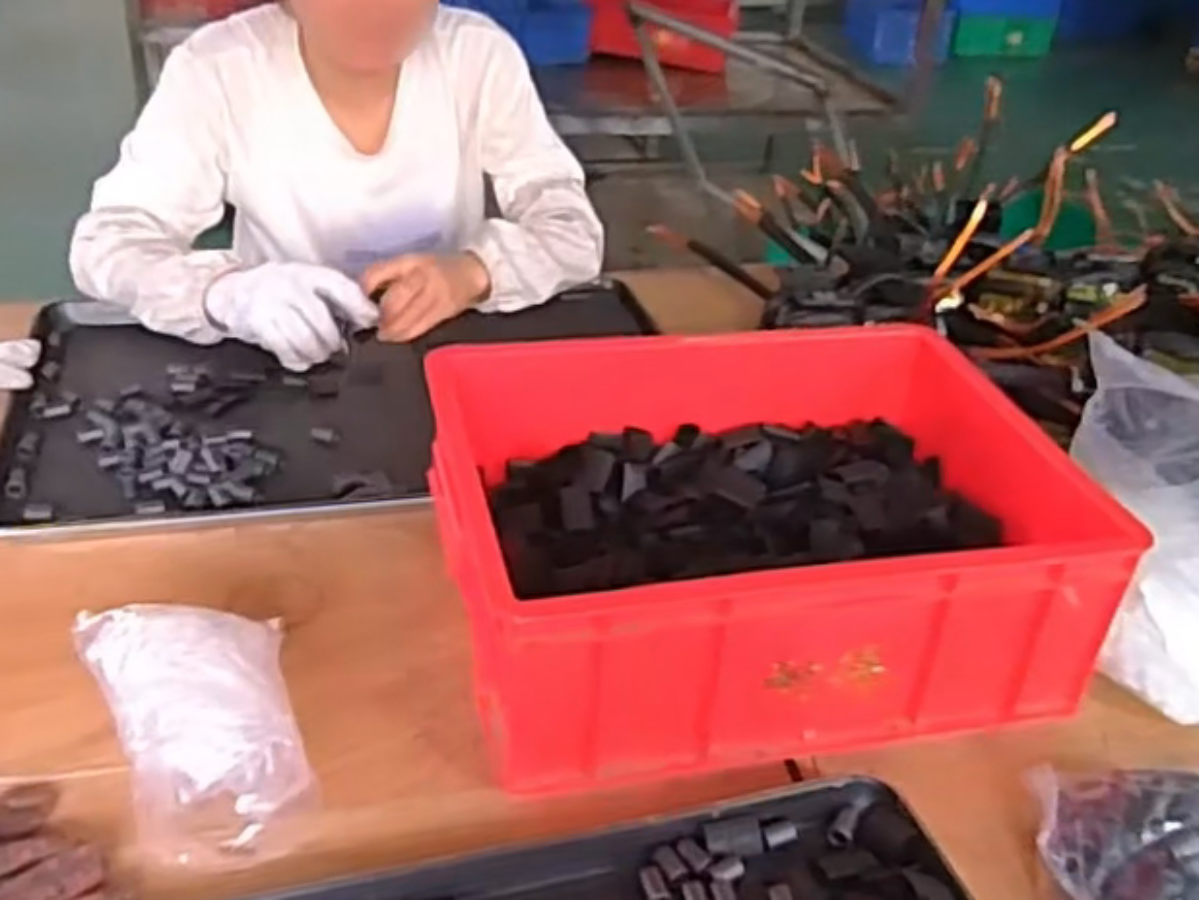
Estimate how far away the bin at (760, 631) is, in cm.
80.6
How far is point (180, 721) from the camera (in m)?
0.634
